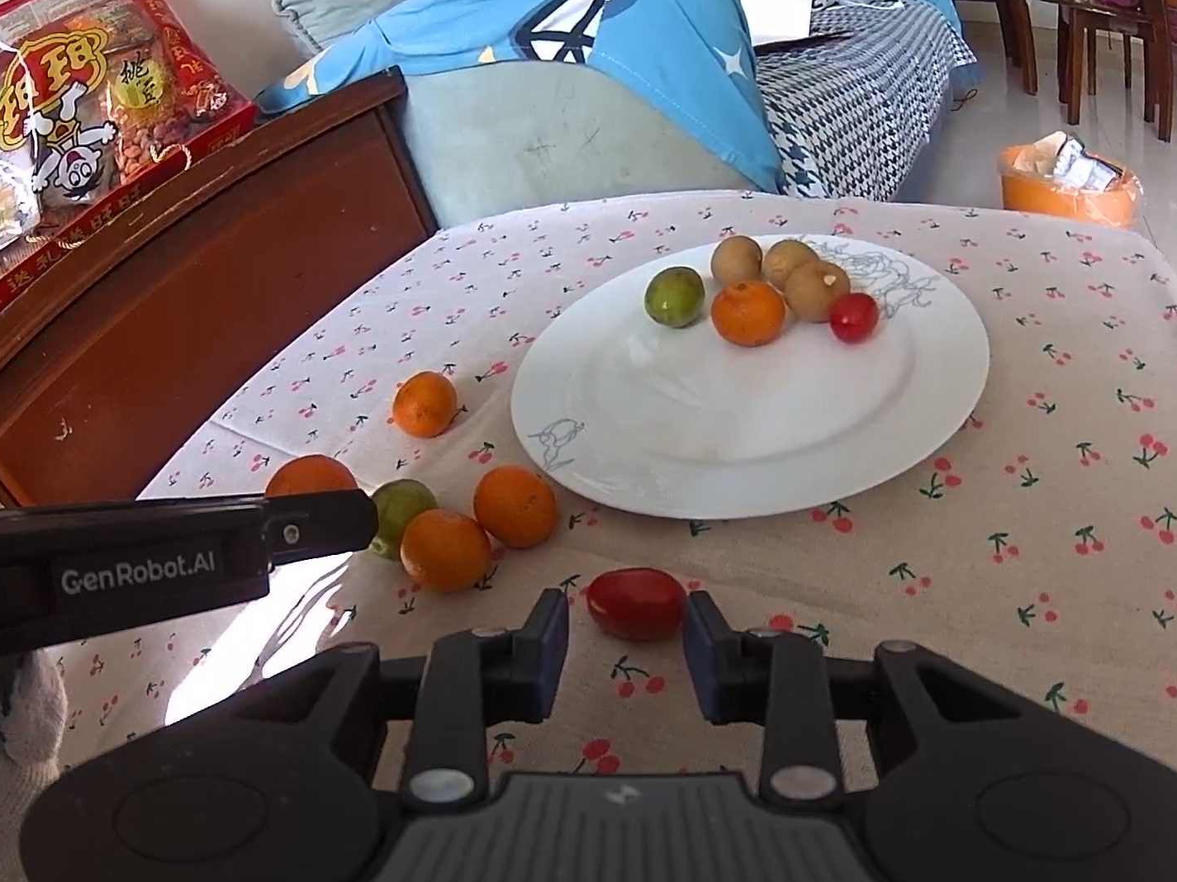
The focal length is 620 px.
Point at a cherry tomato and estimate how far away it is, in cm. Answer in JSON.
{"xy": [636, 604], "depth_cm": 16.0}
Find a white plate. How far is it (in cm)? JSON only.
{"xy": [919, 434], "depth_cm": 18.6}
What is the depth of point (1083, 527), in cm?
15.3
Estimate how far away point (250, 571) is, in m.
0.10
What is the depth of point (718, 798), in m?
0.05
